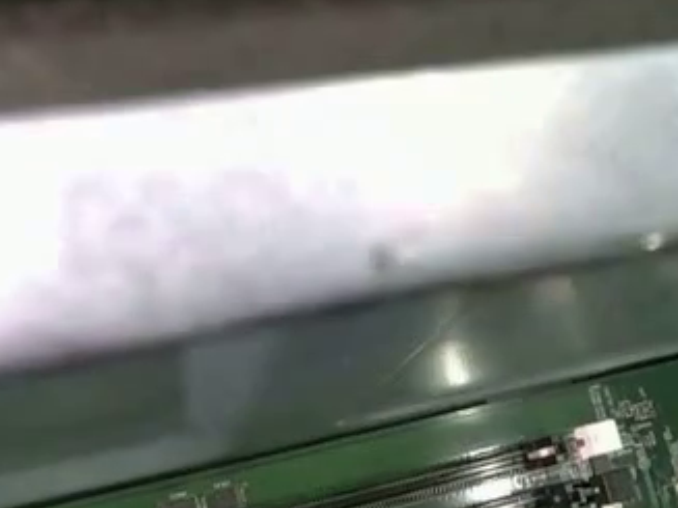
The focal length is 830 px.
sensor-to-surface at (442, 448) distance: 17.2cm.
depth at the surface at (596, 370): 17.8cm.
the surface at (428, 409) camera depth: 16.9cm.
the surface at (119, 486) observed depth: 16.0cm.
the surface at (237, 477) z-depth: 16.4cm.
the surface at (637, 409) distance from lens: 18.5cm.
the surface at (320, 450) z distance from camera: 16.8cm.
